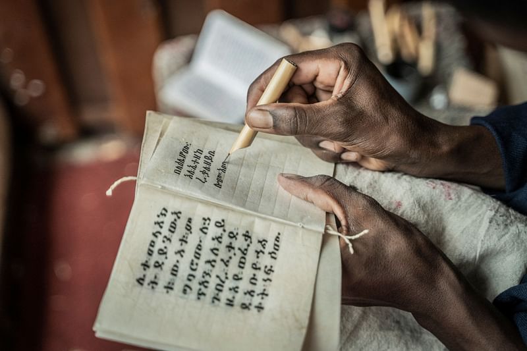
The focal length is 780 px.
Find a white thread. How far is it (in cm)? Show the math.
Position in the image: (345, 237)
Edges: (324, 230), (367, 233)
Apparent size = sqrt((367 - 324)^2 + (233 - 230)^2) = 43 px
True size ≈ 3.3 cm
Depth = focal length * true size / apparent size = 780 * 3.3 / 43 = 59.9 cm
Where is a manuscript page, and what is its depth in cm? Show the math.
Position in the image: (179, 293)
Edges: (136, 202), (307, 348)
Apparent size = sqrt((307 - 136)^2 + (348 - 202)^2) = 225 px
True size ≈ 16.3 cm
Depth = focal length * true size / apparent size = 780 * 16.3 / 225 = 56.5 cm
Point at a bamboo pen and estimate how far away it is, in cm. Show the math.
Position in the image: (265, 99)
Edges: (223, 161), (290, 61)
Apparent size = sqrt((290 - 223)^2 + (161 - 61)^2) = 120 px
True size ≈ 9.8 cm
Depth = focal length * true size / apparent size = 780 * 9.8 / 120 = 63.7 cm
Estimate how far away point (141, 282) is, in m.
0.554
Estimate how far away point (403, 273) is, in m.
0.598
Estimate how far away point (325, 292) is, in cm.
56.8
